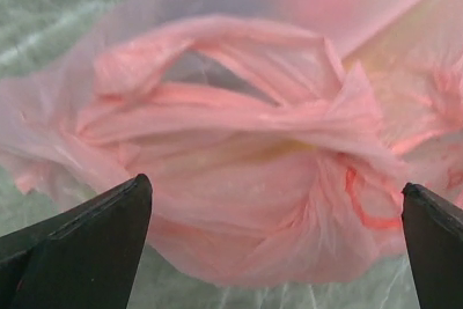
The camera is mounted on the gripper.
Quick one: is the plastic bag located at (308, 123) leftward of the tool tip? No
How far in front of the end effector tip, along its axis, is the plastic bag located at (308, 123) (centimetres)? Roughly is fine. 3 centimeters
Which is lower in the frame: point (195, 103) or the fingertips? The fingertips
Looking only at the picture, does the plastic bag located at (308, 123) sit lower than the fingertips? No
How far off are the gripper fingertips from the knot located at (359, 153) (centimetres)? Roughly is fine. 4 centimeters
